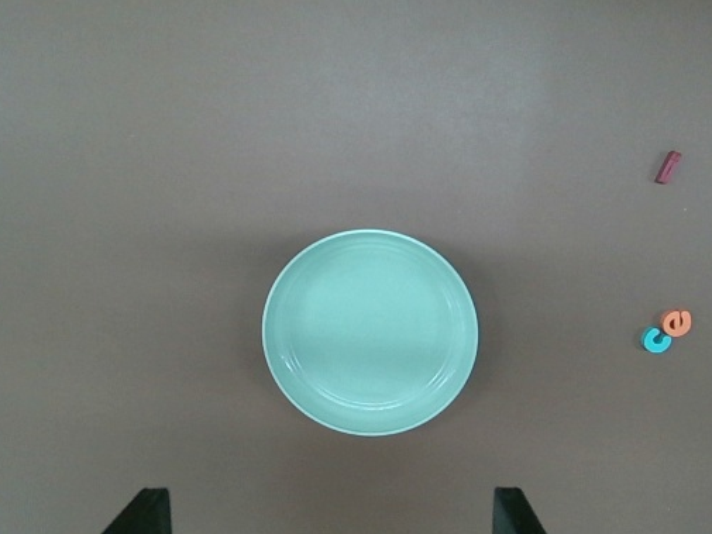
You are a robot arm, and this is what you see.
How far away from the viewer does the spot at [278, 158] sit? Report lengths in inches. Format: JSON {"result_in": 19.7}
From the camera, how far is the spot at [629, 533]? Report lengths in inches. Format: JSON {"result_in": 21.4}
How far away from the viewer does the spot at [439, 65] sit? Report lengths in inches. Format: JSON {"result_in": 18.7}
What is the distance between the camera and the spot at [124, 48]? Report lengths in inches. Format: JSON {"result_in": 19.3}
